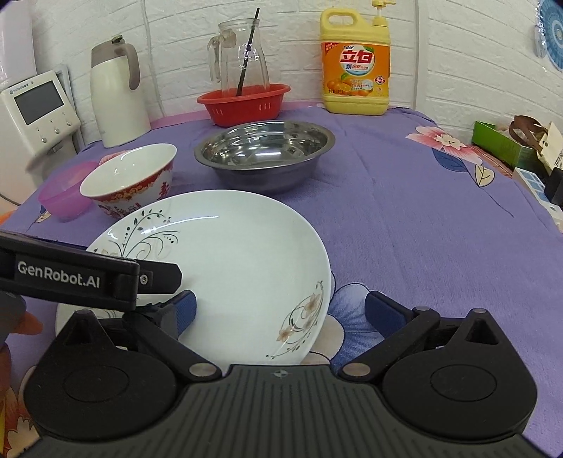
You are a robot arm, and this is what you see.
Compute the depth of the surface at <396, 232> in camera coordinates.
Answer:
Approximately 7.9 in
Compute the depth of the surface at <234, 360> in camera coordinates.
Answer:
Approximately 5.0 in
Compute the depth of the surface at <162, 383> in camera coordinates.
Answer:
Approximately 1.8 in
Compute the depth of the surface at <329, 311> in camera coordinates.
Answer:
Approximately 5.9 in
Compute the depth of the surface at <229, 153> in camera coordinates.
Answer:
Approximately 11.3 in
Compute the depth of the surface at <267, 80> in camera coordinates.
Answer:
Approximately 17.4 in
